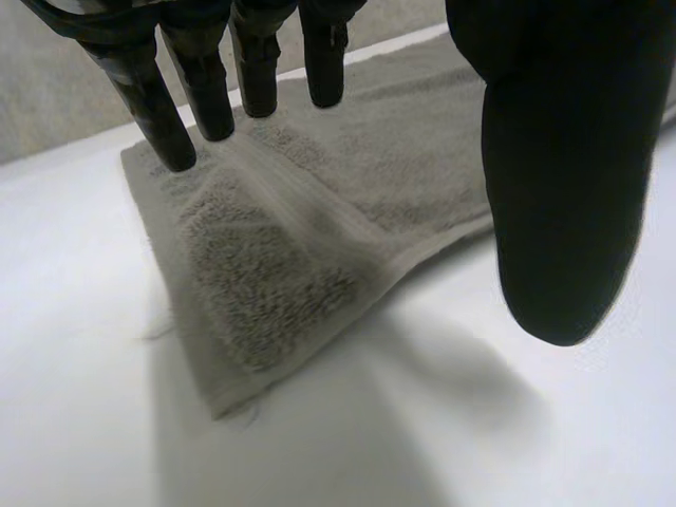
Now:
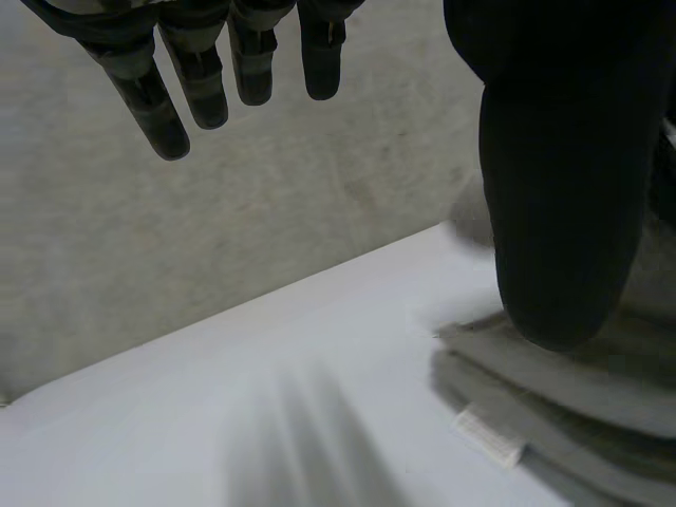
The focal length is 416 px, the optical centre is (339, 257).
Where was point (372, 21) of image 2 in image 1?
out of view
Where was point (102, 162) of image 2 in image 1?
out of view
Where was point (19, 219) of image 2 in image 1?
out of view
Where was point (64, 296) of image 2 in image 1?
[17, 66]
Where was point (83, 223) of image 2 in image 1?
out of view
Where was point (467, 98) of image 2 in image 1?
out of view
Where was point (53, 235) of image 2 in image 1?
out of view
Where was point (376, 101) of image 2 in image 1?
out of view
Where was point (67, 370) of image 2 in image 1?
[31, 149]
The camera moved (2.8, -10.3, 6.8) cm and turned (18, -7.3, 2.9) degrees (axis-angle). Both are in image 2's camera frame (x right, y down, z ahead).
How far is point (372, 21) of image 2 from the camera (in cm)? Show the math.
In image 1: out of view, so can't triangulate
Depth by eye ≈ 65.4 cm
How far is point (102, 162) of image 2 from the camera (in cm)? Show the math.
In image 1: out of view, so can't triangulate
Depth by eye ≈ 58.5 cm
